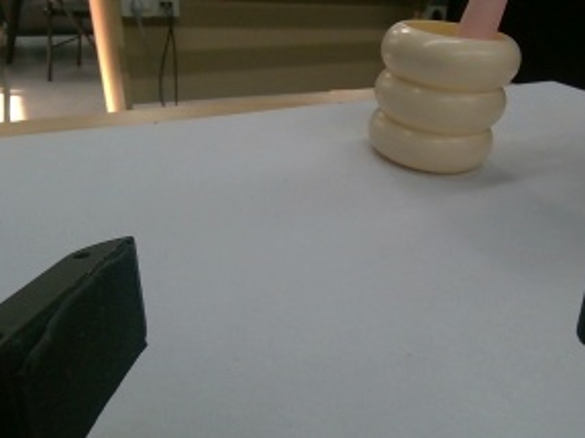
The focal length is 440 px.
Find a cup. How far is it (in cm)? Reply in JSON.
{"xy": [447, 74], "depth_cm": 30.4}
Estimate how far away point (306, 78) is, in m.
1.605
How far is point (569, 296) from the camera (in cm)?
24.3
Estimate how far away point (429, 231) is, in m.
0.286
